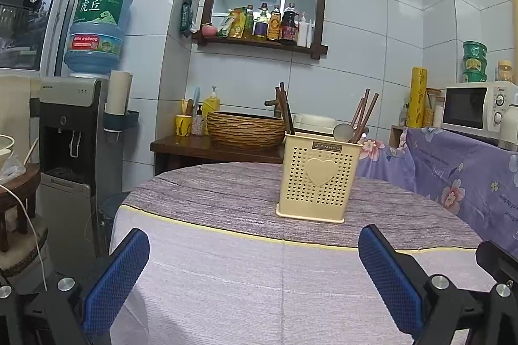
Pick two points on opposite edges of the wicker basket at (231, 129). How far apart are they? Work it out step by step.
True size ≈ 13.6 cm
Opposite edges: (243, 147), (247, 114)
Apparent size = sqrt((247 - 243)^2 + (147 - 114)^2) = 33 px
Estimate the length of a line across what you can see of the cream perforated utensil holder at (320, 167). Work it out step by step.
True size ≈ 12.9 cm
Opposite edges: (282, 173), (352, 183)
Apparent size = sqrt((352 - 282)^2 + (183 - 173)^2) = 71 px
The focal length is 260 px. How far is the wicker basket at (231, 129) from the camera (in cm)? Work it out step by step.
Depth = focal length * true size / apparent size = 260 * 13.6 / 33 = 107.2 cm
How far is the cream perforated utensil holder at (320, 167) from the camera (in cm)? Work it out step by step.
Depth = focal length * true size / apparent size = 260 * 12.9 / 71 = 47.2 cm
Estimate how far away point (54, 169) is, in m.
0.87
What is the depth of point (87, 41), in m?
0.79
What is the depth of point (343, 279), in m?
0.29
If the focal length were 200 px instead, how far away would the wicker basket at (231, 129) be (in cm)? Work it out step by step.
Depth = focal length * true size / apparent size = 200 * 13.6 / 33 = 82.4 cm
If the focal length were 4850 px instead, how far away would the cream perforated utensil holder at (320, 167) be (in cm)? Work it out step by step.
Depth = focal length * true size / apparent size = 4850 * 12.9 / 71 = 881.2 cm
